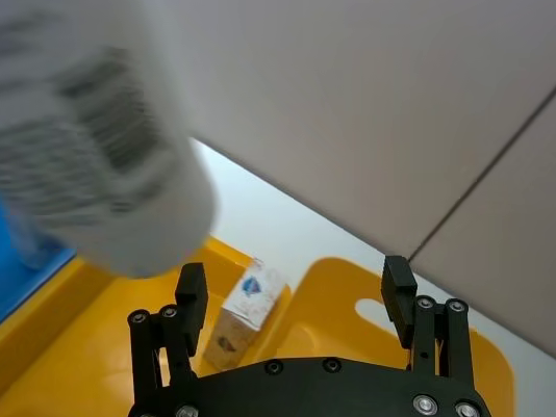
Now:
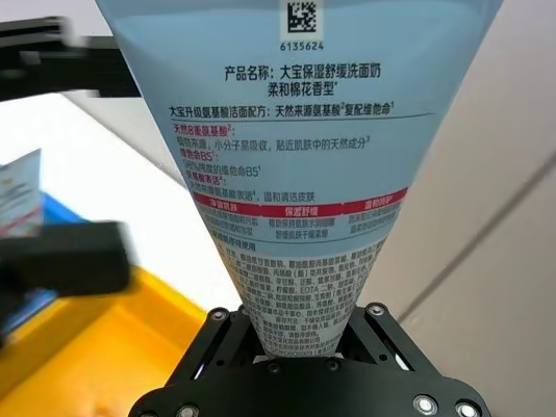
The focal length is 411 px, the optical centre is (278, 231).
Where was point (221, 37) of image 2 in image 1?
out of view
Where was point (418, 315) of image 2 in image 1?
[439, 239]
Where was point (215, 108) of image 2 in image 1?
moved
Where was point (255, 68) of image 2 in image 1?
out of view
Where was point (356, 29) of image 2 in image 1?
out of view
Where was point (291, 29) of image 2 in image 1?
out of view
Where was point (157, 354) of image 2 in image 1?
hidden
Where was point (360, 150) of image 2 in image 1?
out of view
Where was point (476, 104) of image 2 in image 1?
[498, 8]
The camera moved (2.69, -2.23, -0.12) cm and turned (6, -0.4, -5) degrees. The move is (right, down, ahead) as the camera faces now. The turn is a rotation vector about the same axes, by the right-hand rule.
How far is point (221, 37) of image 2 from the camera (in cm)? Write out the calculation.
Same point in image 1: out of view, so can't triangulate
Depth by eye ≈ 6.3 cm
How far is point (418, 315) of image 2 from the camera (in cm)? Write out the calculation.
Same point in image 1: (439, 239)
Lens distortion: small
With the camera's turn undone = (439, 239) rotated by (-6, 0.4, 5) degrees = (441, 297)
Disparity in x = 441 - 418 = 23 px
Pixels from centre = 441 - 278 = 163 px
Depth = (focal length × move right - pixels from centre × move ahead) / disparity = (411 × 2.69 - 163 × (-0.12)) / 23 = (1105.59 - (-19.56)) / 23 = 1125.15 / 23 = 48.9 cm
